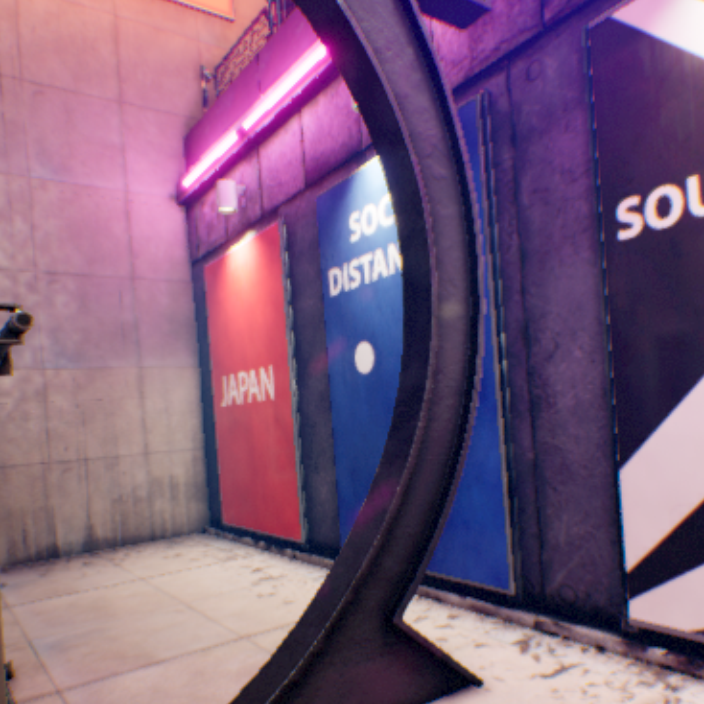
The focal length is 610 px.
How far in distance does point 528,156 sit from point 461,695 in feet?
13.8

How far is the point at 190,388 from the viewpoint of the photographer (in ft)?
36.1

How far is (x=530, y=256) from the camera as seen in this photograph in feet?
17.3

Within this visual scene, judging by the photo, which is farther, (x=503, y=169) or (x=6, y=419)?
(x=6, y=419)

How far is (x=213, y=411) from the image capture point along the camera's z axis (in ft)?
34.9

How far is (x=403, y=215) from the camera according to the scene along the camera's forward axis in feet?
14.2

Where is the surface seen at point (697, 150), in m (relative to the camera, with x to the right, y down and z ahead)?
(2.18, -1.24, 4.06)

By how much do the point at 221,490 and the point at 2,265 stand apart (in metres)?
4.83

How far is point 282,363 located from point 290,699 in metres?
5.47

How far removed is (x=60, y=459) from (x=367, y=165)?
21.8ft

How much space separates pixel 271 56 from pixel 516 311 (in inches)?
224

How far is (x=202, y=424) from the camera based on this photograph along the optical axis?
11.0 meters

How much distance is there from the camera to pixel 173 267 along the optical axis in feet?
36.5

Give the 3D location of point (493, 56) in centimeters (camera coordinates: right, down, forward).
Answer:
(121, -249, 559)

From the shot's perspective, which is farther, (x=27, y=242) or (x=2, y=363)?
(x=27, y=242)

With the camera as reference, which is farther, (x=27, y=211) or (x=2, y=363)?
(x=27, y=211)

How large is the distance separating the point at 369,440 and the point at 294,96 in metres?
4.37

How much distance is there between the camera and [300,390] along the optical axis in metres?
8.31

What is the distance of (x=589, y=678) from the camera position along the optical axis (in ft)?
13.0

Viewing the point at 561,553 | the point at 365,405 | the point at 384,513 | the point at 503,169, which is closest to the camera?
the point at 384,513

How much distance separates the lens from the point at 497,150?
220 inches

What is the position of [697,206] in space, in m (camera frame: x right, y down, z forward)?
(2.19, -0.90, 4.05)

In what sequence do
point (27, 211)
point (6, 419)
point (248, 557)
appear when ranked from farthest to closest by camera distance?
point (27, 211) > point (6, 419) > point (248, 557)
